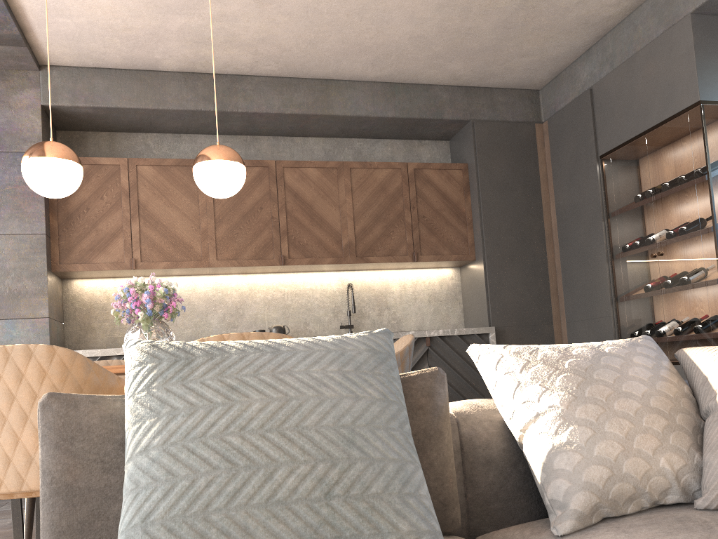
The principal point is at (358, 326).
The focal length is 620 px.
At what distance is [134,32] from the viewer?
4.19 meters

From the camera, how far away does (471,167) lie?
539 centimetres

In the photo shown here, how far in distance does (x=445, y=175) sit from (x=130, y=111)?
261cm

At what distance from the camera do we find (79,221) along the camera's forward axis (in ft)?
15.2

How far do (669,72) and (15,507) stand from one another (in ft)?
14.5

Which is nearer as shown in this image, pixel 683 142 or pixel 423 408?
pixel 423 408

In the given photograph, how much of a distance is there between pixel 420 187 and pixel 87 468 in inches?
181

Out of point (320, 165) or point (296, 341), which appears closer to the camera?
point (296, 341)

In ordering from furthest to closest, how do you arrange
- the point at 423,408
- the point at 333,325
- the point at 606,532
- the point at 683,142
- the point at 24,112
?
the point at 333,325 → the point at 24,112 → the point at 683,142 → the point at 423,408 → the point at 606,532

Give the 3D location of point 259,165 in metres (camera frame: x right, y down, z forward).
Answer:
(-0.81, -1.30, 4.99)

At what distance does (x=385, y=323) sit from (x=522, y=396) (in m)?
4.19

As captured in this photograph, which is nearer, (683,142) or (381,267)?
(683,142)

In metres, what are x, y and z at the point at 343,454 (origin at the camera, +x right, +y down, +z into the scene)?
(-0.02, 0.21, 0.99)

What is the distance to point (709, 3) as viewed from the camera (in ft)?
12.4

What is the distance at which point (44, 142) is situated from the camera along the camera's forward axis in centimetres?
258

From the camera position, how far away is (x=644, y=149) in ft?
14.2

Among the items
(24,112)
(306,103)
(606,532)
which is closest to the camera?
(606,532)

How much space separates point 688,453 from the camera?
1.24 meters

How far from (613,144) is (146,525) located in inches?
183

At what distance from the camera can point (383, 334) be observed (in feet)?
4.08

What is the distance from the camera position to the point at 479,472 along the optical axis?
1376mm

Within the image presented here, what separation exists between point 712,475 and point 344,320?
4.33 meters

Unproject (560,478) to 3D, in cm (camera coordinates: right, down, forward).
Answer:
(39, 29, 119)
